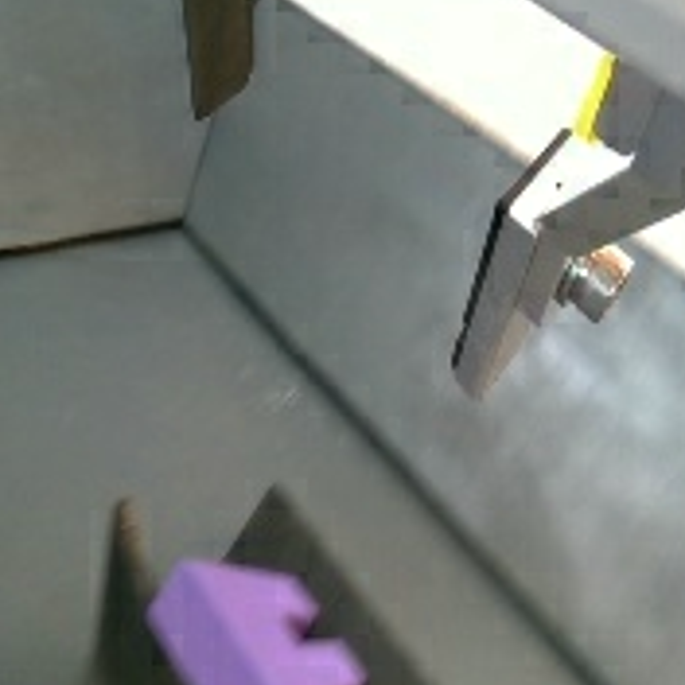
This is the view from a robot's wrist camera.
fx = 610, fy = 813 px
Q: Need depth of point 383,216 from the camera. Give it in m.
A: 0.491 m
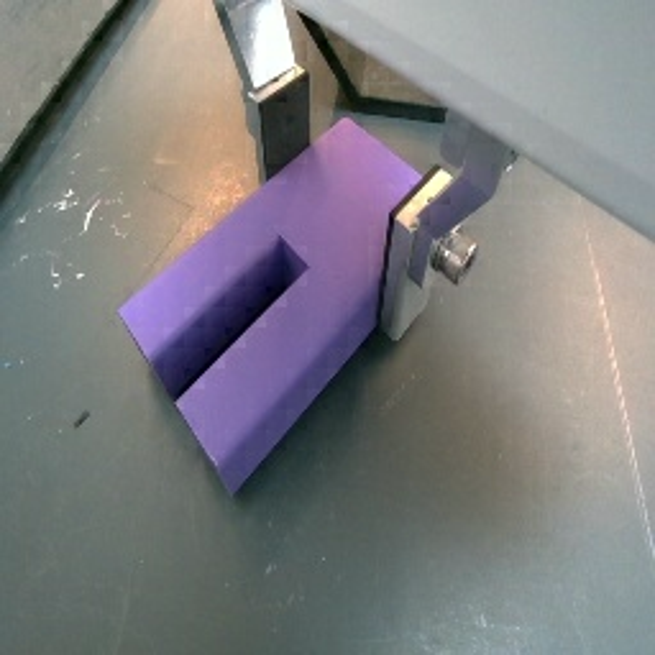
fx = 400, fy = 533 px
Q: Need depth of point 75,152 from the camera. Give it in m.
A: 0.189 m
